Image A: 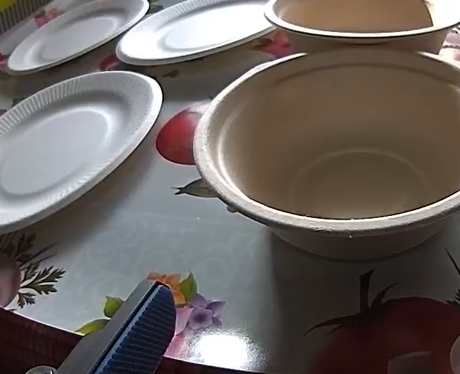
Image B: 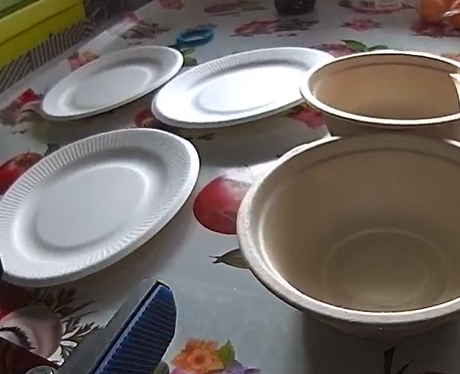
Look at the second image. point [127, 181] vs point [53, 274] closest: point [53, 274]
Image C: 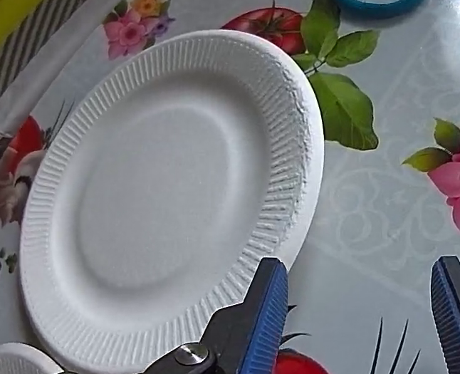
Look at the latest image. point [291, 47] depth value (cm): 21.5
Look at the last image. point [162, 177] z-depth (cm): 20.5
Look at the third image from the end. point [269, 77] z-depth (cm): 21.3
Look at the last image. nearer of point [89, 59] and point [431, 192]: point [431, 192]
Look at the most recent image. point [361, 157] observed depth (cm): 16.6
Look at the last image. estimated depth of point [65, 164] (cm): 24.1
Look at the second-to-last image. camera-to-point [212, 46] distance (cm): 55.3
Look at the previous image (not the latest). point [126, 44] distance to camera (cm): 64.3
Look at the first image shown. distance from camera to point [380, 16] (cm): 29.2
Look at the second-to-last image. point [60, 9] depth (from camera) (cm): 70.4
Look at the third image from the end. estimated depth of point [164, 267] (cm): 19.3
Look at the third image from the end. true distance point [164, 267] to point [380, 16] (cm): 23.4
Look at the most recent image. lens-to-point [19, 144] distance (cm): 28.2
